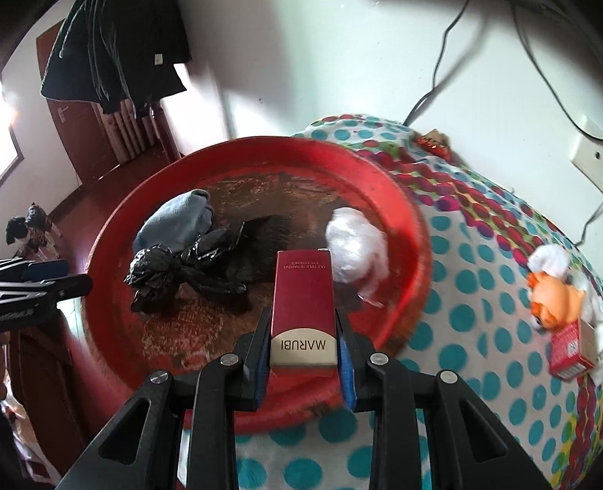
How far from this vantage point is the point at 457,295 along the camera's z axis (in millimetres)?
166

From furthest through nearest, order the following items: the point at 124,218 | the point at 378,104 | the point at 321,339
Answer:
1. the point at 378,104
2. the point at 124,218
3. the point at 321,339

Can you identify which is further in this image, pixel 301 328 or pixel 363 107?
pixel 363 107

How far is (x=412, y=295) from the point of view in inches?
5.26

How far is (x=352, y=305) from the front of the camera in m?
0.172

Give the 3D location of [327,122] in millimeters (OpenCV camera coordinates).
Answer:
(45, -211, 365)

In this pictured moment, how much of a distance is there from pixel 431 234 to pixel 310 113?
1.452 ft

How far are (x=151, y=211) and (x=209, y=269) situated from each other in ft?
0.563

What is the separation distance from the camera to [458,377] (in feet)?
0.193

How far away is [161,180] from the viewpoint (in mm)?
264

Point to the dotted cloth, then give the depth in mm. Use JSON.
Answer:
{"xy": [476, 262], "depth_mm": 189}

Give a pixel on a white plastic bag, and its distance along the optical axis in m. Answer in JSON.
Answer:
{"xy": [357, 247], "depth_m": 0.160}

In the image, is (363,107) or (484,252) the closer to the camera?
(484,252)

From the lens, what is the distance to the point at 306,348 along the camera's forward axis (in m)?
0.091

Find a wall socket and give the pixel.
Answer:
[591, 151]

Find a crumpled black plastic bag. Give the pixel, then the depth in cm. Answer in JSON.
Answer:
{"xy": [181, 267], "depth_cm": 15.9}

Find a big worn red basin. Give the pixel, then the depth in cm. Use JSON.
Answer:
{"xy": [111, 240], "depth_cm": 20.5}

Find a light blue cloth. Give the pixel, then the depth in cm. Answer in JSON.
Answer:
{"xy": [177, 221], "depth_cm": 20.2}

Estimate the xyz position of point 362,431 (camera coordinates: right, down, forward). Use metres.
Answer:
(0.039, 0.117, 0.111)

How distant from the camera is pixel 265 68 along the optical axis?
50.9cm

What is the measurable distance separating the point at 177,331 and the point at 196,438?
0.143 metres

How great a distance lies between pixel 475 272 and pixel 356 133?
26.3cm

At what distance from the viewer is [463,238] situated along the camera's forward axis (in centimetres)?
19.9
